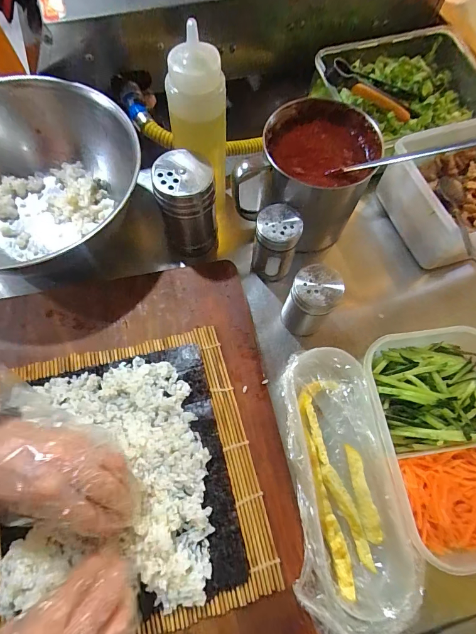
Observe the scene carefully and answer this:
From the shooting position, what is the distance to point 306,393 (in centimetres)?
36.2

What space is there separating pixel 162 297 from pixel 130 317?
0.039m

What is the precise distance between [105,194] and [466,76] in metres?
0.497

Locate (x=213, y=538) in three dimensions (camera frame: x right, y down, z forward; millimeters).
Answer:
(-21, 188, 300)

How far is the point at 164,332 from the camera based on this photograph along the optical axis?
372mm

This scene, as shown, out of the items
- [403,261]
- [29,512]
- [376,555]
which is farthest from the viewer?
[403,261]

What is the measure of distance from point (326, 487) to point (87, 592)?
208 millimetres

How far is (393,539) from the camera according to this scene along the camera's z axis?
0.303 metres

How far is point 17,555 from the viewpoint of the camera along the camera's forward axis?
0.922ft

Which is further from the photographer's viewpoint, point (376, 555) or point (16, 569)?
point (376, 555)

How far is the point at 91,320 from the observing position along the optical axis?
1.223 feet

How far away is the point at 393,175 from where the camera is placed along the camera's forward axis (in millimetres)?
441

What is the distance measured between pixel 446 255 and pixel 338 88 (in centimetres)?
23.7

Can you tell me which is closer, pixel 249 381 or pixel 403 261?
pixel 249 381

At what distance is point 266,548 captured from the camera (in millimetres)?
301

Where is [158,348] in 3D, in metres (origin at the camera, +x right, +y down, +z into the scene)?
(-0.081, 0.032, 0.363)

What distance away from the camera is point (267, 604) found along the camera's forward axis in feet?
0.946

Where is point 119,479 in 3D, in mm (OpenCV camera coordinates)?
(-92, 125, 273)

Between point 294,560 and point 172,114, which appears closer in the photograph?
point 294,560

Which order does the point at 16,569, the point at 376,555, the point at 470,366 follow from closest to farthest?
the point at 16,569, the point at 376,555, the point at 470,366

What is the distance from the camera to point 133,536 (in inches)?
11.53

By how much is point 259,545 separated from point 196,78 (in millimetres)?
402

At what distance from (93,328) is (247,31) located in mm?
411
